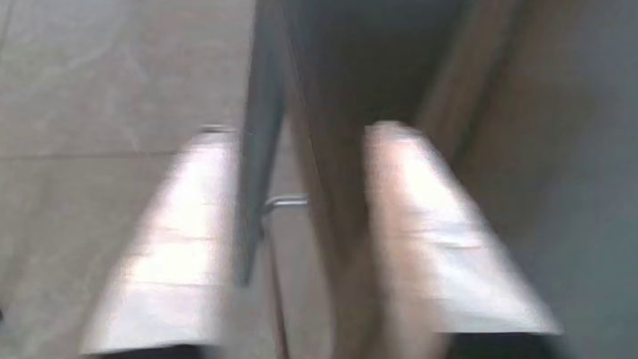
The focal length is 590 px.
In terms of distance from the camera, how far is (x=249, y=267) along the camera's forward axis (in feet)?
2.83

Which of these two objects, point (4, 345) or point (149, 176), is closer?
point (4, 345)

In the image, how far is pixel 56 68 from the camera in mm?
1121

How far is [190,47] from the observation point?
1.24m

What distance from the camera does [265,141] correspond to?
0.62 m

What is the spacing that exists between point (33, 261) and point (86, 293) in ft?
0.34

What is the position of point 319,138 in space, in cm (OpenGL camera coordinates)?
(-0.1, 2.2, -30.8)

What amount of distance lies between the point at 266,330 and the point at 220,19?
0.78m

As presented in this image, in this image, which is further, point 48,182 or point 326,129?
point 48,182

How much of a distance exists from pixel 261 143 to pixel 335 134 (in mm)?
319

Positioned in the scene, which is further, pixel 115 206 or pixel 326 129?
pixel 115 206

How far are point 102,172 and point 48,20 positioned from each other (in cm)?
47.9

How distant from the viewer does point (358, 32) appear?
37.0 centimetres

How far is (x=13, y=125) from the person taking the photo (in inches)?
39.36

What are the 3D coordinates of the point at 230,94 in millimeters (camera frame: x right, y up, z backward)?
(-180, 170, -1157)

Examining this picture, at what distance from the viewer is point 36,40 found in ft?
3.81

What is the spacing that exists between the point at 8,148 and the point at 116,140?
188mm

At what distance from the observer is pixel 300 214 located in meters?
0.99

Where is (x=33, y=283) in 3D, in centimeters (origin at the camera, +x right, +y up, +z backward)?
(-42.0, -15.4, -80.8)

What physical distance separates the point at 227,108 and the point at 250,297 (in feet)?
1.38

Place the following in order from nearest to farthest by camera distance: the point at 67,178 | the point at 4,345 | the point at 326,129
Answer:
the point at 326,129 → the point at 4,345 → the point at 67,178

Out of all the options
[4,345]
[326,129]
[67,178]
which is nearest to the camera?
[326,129]

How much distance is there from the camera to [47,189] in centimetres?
92.3
